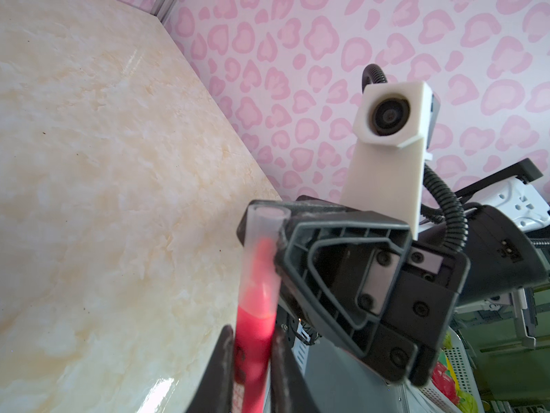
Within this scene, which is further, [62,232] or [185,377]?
[185,377]

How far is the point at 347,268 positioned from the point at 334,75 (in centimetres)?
62.6

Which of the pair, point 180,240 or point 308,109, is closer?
point 180,240

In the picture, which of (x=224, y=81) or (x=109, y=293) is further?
(x=224, y=81)

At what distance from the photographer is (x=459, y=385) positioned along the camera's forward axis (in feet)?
2.741

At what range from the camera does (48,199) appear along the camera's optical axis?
9.13 inches

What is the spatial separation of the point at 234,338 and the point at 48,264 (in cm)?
24.6

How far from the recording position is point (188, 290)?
320 mm

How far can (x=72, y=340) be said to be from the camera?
0.198 metres

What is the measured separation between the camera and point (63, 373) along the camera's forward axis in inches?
7.28

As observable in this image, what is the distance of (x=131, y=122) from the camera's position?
37.8cm

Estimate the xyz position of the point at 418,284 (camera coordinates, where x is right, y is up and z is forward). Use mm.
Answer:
(73, -38, 129)

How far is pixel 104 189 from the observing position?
11.28 inches

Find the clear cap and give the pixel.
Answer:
[260,232]

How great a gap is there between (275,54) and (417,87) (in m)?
0.615

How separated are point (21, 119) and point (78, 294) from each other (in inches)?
8.27

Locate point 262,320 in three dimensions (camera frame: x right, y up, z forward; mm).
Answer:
(-5, -37, 80)

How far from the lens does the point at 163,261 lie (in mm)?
311
